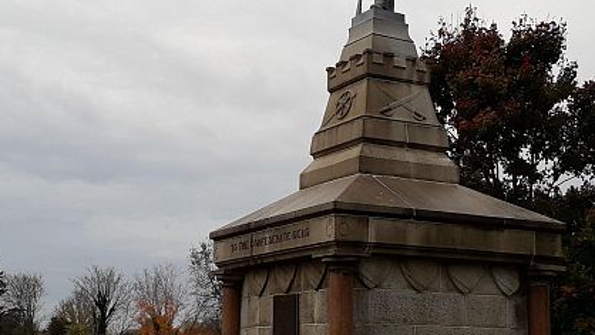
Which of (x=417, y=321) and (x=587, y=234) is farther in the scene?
(x=587, y=234)

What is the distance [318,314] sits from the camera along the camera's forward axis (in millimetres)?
10934

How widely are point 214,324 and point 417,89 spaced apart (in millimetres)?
60704

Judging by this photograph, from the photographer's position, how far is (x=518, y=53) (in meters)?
22.9

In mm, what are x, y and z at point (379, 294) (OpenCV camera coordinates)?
(964, 1490, 10747)

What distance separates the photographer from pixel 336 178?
40.6ft

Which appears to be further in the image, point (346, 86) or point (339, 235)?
point (346, 86)

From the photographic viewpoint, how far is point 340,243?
34.0 ft

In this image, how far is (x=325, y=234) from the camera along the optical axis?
10.5 metres

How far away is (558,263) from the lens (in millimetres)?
11739

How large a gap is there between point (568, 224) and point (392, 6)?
10.6 meters

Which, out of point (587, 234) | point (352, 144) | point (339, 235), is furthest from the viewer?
point (587, 234)

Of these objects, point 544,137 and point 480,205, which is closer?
point 480,205

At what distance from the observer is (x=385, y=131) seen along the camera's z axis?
12456mm

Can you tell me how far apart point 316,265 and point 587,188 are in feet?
44.2

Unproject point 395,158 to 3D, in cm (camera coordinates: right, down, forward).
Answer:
(131, -11, 1229)

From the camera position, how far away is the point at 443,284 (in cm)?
1113

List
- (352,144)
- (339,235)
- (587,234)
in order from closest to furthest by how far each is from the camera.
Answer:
(339,235)
(352,144)
(587,234)

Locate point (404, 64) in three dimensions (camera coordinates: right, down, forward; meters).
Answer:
(1.54, -1.46, 13.10)

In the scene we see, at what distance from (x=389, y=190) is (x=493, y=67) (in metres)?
11.5

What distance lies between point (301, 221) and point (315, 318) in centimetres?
117

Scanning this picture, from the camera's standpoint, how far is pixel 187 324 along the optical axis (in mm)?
78409

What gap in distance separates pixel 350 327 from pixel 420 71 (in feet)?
14.5
